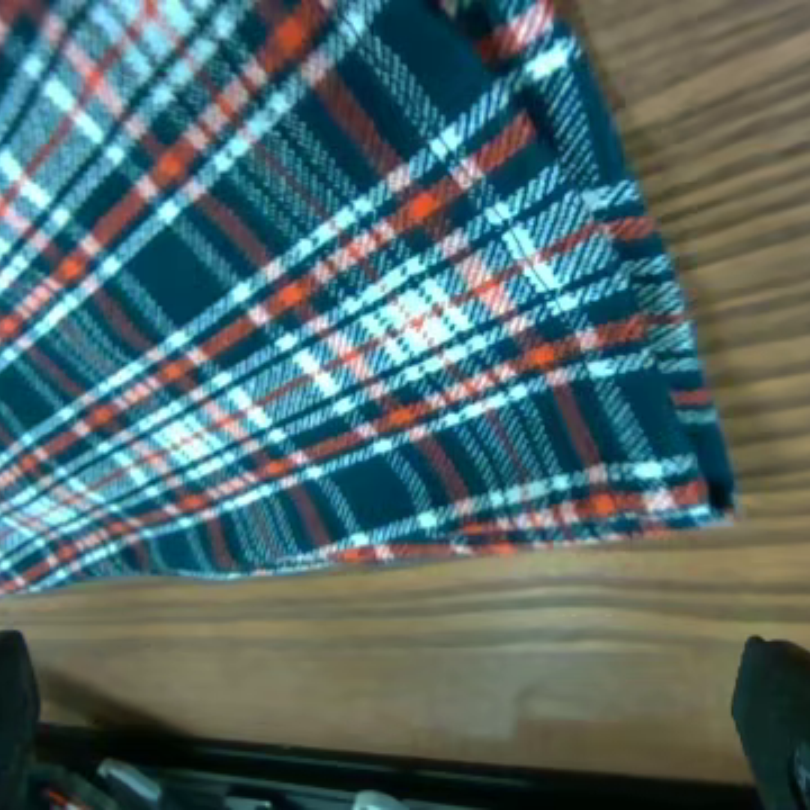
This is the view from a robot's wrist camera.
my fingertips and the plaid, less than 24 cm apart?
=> yep
